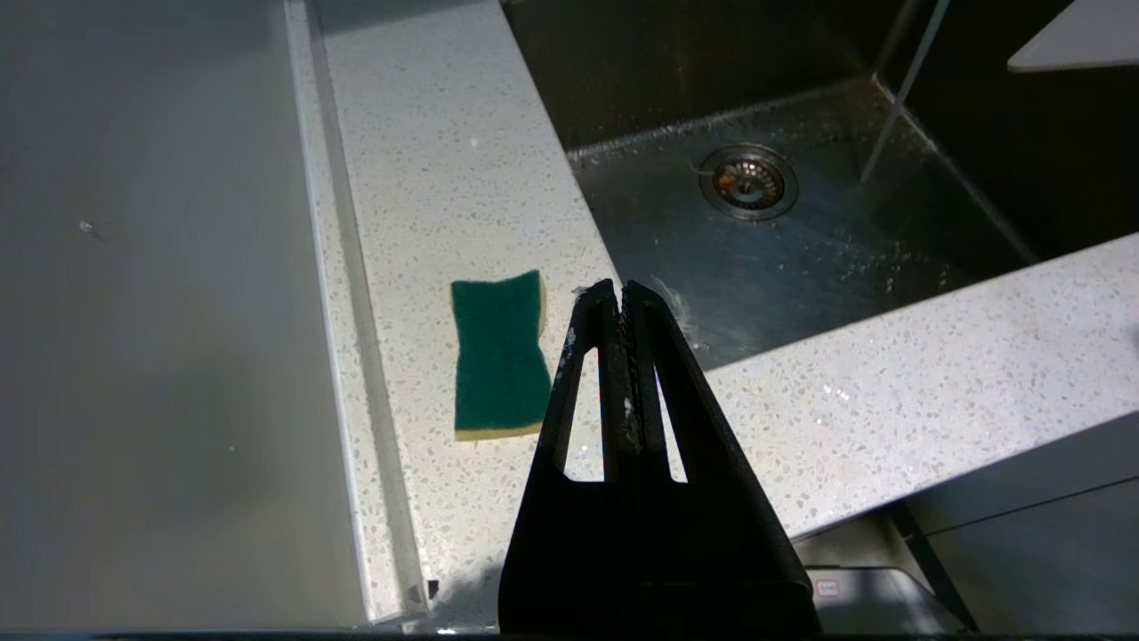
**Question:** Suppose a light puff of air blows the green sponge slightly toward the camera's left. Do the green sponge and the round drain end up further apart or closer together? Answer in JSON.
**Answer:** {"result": "further apart"}

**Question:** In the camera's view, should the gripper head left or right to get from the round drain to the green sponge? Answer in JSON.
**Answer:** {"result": "left"}

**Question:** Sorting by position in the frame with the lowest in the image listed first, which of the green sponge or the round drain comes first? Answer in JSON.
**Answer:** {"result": "the green sponge"}

